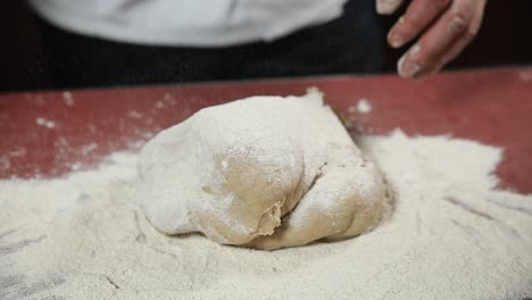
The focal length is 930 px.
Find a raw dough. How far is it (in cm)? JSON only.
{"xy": [262, 175], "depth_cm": 95.2}
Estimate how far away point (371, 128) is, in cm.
123.4
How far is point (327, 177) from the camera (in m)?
1.00
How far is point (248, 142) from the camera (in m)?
0.96
